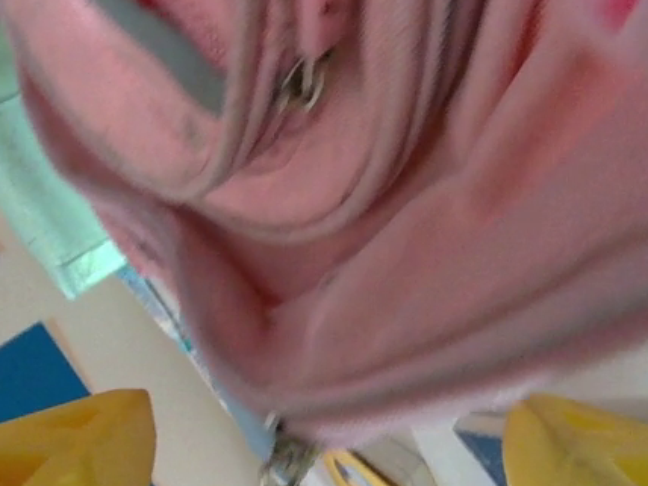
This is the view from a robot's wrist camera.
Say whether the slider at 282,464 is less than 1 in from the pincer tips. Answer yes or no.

yes

